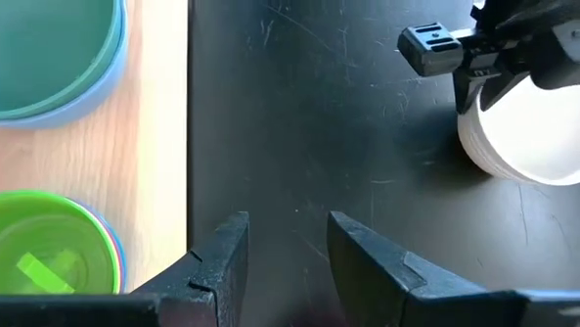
gap between jaw tips and the white bowl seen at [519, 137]?
Answer: About 395 mm.
